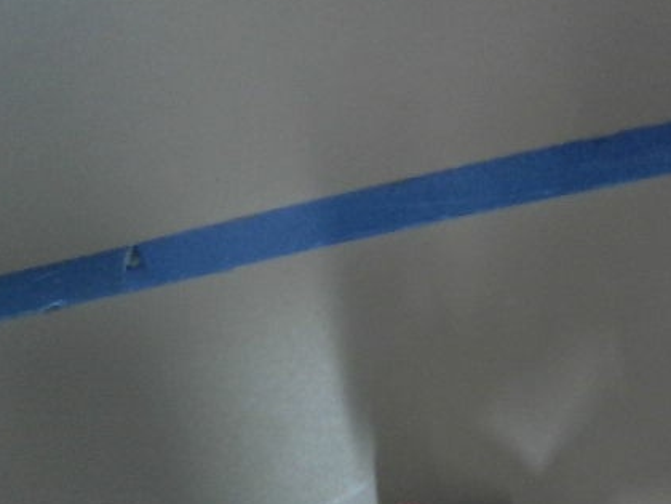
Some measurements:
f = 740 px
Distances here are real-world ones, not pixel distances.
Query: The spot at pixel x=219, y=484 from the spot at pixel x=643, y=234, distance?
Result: Approximately 10.5cm.
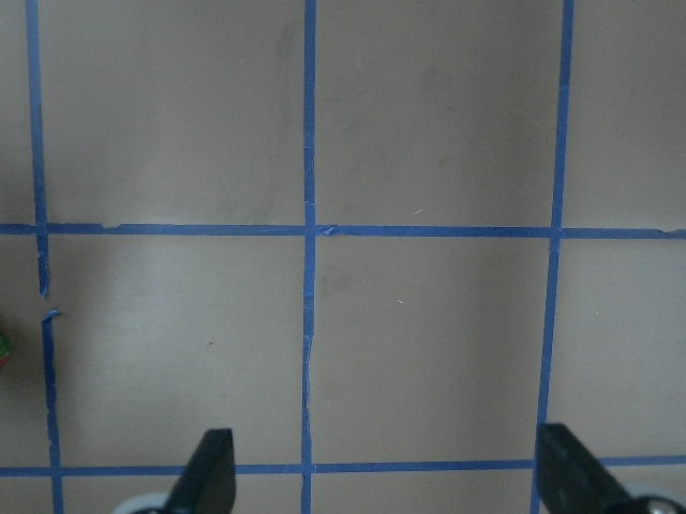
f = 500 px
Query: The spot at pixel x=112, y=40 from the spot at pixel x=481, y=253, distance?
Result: Approximately 38.7cm.
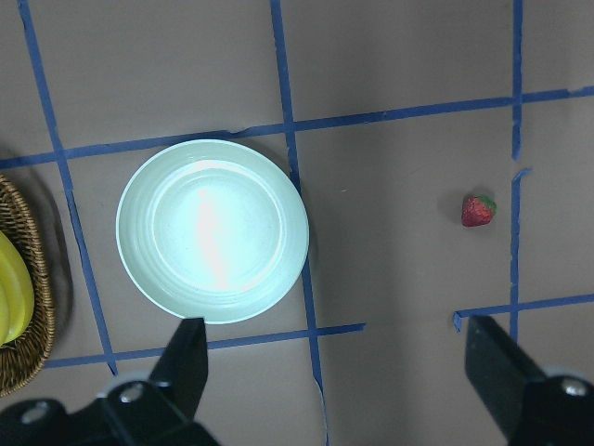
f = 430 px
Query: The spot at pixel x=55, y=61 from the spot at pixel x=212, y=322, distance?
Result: Approximately 30.7cm.
